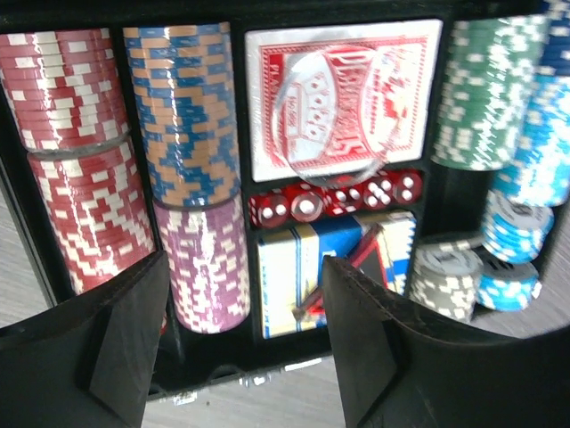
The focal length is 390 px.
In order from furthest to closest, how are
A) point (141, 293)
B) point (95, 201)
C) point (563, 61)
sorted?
point (563, 61), point (95, 201), point (141, 293)

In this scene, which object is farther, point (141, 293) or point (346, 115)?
point (346, 115)

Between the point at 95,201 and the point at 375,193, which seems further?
the point at 375,193

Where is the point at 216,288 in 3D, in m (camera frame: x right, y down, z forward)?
(-0.032, 0.034, 0.175)

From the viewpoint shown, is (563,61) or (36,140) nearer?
(36,140)

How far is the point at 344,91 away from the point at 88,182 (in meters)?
0.11

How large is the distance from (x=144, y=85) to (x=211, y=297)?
96mm

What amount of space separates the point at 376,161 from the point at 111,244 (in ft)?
0.42

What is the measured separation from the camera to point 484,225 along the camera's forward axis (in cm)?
24.1

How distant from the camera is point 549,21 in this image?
0.608 ft

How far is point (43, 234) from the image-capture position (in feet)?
0.51

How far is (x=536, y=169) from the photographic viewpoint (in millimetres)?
213

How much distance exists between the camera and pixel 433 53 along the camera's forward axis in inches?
7.20

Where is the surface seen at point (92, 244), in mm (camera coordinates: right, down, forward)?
(-77, 12, 146)

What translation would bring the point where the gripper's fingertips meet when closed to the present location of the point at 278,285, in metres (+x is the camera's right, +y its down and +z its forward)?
(0.013, 0.020, 0.062)

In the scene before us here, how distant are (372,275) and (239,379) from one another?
0.10 meters

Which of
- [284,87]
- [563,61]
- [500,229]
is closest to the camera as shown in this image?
[284,87]

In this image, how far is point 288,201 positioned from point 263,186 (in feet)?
0.05

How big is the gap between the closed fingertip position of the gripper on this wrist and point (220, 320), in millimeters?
50

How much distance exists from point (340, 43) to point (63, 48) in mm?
107

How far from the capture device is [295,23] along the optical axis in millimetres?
156

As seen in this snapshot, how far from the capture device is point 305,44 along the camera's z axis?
16.0 centimetres

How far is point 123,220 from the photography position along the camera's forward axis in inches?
5.90

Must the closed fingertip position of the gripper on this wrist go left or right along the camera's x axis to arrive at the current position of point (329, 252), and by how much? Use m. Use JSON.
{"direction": "right", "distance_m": 0.041}

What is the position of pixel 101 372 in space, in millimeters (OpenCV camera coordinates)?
(-40, 35, 80)

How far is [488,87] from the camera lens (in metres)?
0.18

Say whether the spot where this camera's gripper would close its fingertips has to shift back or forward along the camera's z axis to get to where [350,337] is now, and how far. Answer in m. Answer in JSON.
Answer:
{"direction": "back", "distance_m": 0.038}
